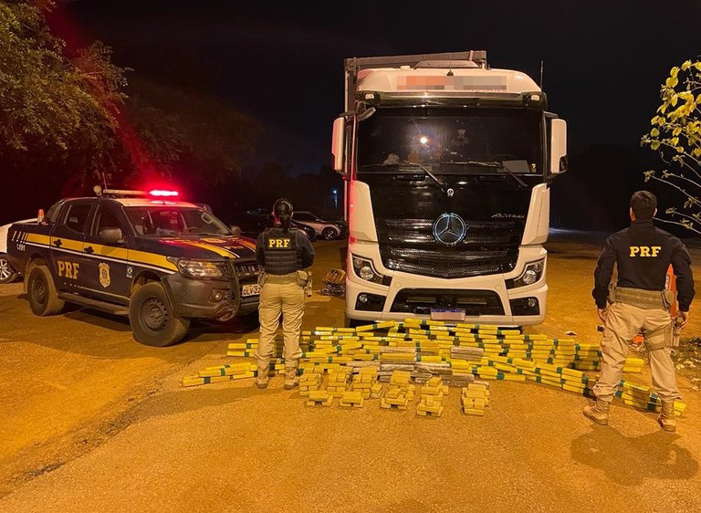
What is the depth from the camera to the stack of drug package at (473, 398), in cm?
456.2
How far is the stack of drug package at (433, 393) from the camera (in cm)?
460.2
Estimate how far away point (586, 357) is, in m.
5.47
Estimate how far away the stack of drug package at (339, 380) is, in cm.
486.3
